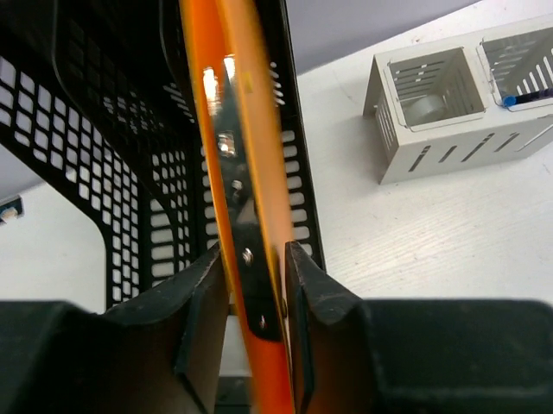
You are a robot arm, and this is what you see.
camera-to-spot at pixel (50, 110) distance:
13.2 inches
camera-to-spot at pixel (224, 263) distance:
4.8 inches
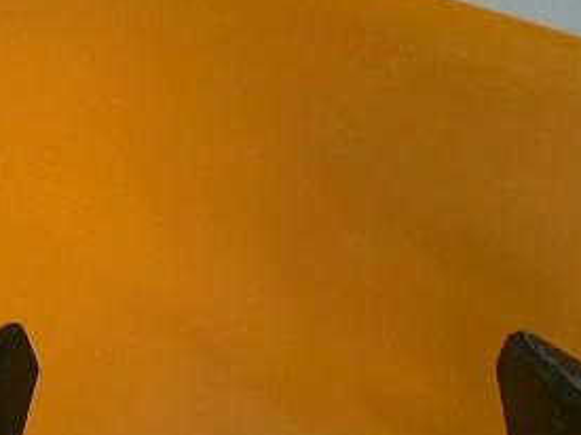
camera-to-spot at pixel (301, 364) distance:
9.1 inches
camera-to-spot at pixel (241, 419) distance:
9.2 inches
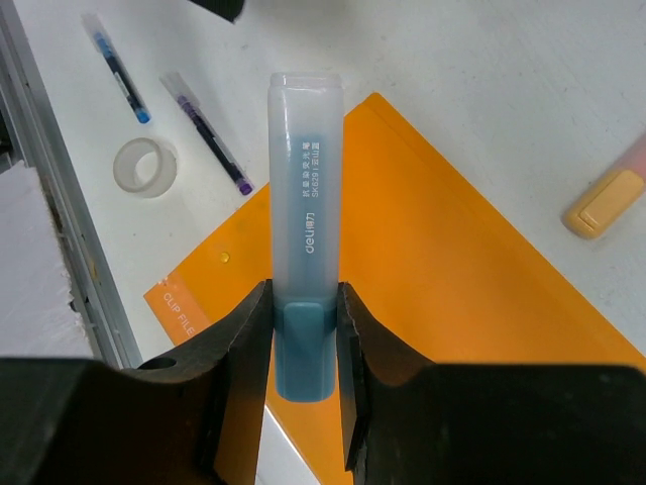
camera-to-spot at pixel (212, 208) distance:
13.2 inches
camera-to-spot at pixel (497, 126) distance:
11.1 inches
